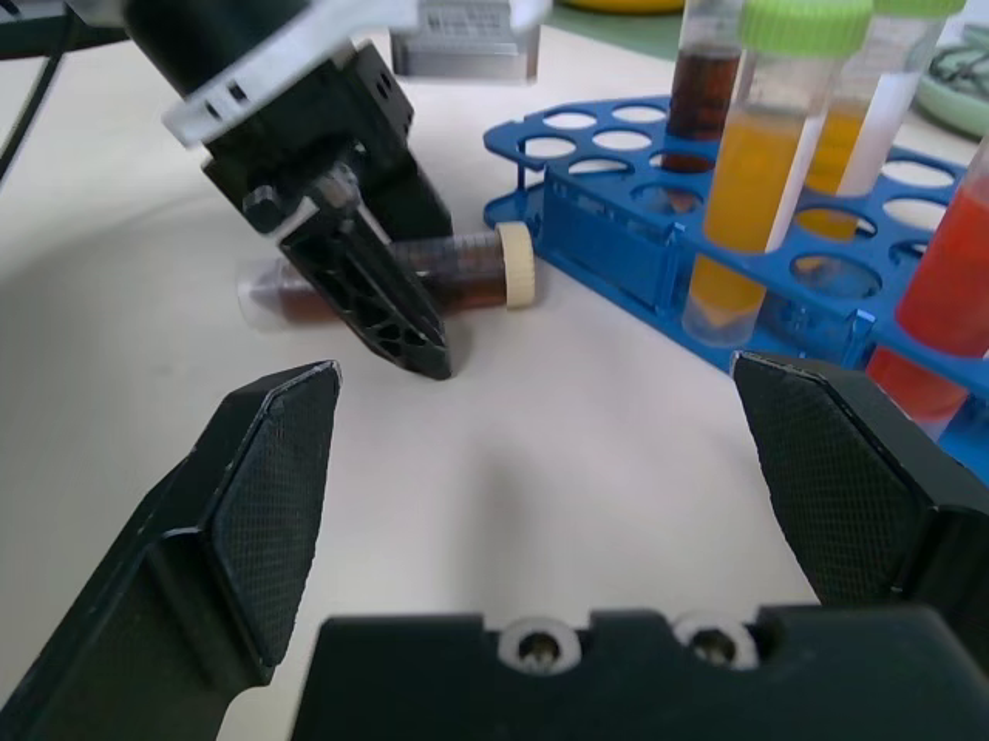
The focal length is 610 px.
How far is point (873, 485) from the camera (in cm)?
6.6
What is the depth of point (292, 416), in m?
0.083
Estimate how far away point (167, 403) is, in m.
0.217
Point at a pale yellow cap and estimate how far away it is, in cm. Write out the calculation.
Position in the image: (516, 243)
Edges: (512, 223), (524, 306)
Apparent size = √((524 - 512)² + (306 - 223)²) = 84 px
Actual size ≈ 3.4 cm
Depth = focal length · actual size / apparent size = 610 · 3.4 / 84 = 24.7 cm
